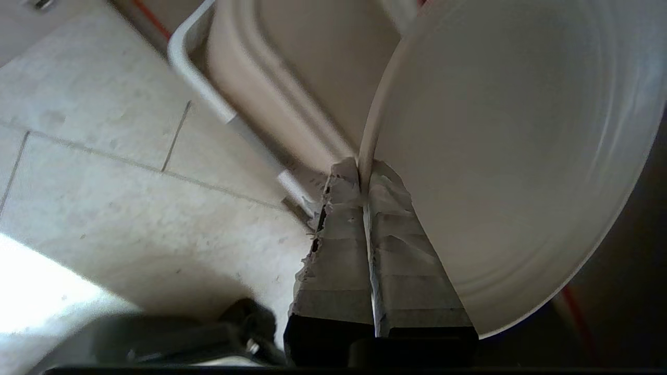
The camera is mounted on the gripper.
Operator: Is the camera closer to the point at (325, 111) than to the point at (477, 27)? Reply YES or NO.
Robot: NO
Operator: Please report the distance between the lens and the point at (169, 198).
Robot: about 597 mm
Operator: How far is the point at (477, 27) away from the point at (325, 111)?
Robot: about 129 mm
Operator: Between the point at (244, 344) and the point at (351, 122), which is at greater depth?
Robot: the point at (244, 344)
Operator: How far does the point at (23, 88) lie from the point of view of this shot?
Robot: about 468 mm
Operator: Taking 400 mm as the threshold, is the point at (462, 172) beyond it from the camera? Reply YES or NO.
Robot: NO
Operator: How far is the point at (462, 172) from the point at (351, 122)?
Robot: about 108 mm
